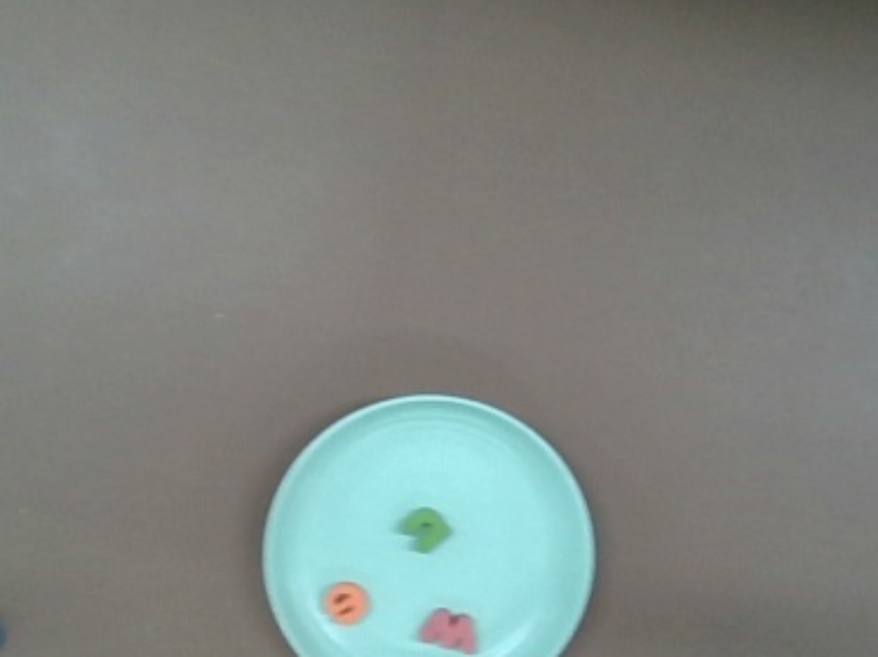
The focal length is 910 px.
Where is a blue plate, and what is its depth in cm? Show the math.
Position in the image: (430, 540)
Edge pixels: (264, 554), (592, 554)
Span in pixels = 592 - 264 = 328 px
True span ≈ 19.9 cm
Depth = focal length · true span / span in pixels = 910 · 19.9 / 328 = 55.2 cm
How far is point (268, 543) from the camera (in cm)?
54.8
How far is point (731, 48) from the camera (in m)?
0.537
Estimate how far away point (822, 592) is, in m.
0.576
